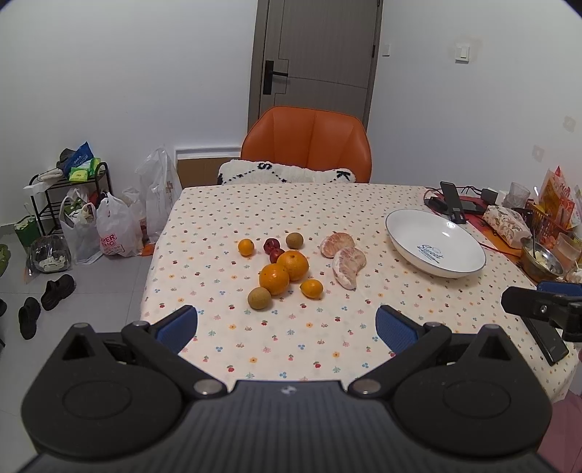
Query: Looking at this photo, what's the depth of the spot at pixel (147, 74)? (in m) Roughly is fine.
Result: 1.30
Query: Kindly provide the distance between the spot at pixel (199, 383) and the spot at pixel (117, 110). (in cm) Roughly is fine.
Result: 193
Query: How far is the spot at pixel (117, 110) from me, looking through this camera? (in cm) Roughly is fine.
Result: 136
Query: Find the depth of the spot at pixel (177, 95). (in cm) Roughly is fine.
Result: 144
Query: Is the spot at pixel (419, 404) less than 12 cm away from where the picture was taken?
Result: yes
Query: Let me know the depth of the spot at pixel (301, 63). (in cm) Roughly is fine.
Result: 151
